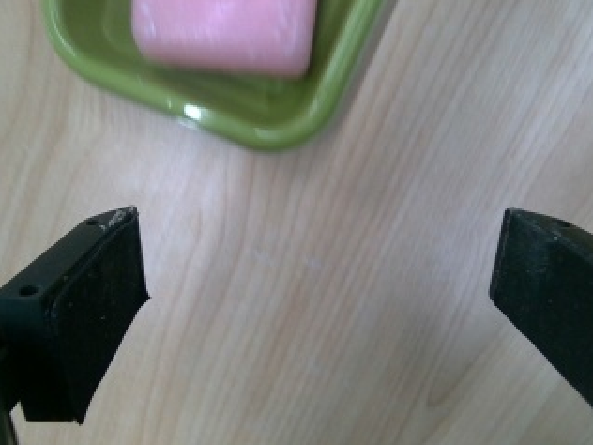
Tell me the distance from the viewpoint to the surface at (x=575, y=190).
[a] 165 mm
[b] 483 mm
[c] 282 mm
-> [a] 165 mm
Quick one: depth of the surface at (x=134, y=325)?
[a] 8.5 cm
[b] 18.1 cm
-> [b] 18.1 cm
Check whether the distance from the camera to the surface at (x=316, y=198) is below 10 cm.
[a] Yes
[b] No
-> [b] No
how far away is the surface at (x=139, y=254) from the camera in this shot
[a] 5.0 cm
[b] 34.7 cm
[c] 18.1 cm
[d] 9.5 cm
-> [d] 9.5 cm
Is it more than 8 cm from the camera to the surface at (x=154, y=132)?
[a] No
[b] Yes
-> [b] Yes
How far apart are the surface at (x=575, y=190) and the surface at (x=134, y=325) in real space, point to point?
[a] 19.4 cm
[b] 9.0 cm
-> [a] 19.4 cm
